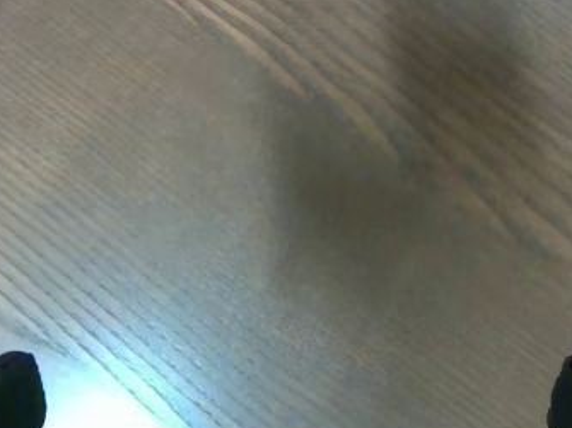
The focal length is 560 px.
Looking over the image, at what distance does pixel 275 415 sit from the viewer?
0.284 meters

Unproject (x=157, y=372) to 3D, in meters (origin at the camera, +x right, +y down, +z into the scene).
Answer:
(-0.064, 0.080, 0.283)

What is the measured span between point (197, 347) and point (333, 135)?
0.134m

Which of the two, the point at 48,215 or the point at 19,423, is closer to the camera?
the point at 19,423

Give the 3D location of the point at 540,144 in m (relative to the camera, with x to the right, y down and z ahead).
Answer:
(0.145, -0.040, 0.313)

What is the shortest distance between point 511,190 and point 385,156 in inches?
2.90

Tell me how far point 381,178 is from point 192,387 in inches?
5.82

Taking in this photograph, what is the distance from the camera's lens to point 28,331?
28.2 cm

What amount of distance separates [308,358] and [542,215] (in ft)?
0.497

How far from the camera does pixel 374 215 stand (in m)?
0.301

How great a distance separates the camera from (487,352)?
29.5cm

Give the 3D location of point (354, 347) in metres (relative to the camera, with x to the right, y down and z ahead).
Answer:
(0.035, 0.069, 0.291)

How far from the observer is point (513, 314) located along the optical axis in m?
0.298

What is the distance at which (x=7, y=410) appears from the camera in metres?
0.088

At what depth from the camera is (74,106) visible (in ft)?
0.980

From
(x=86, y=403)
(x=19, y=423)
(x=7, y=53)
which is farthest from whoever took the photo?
(x=7, y=53)

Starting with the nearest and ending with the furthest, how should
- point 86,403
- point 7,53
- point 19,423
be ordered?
point 19,423, point 86,403, point 7,53

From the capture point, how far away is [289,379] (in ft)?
0.941

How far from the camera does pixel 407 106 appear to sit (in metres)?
0.311

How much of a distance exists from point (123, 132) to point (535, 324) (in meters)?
0.245

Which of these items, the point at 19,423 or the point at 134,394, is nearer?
the point at 19,423

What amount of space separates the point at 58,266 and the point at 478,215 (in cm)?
22.5
